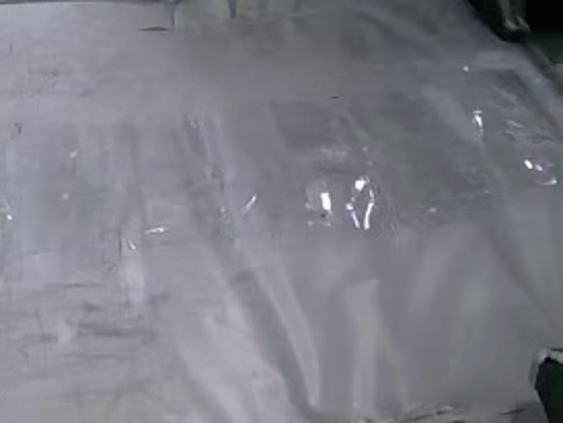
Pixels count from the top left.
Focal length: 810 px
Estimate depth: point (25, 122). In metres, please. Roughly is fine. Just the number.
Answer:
0.15
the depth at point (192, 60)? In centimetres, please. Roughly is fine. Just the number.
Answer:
16
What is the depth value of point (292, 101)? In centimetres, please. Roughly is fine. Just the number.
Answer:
15
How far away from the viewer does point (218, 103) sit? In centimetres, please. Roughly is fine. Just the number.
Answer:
15
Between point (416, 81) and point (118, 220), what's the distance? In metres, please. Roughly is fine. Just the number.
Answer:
0.06
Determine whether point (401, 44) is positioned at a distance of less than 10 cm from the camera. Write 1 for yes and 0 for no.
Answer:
0
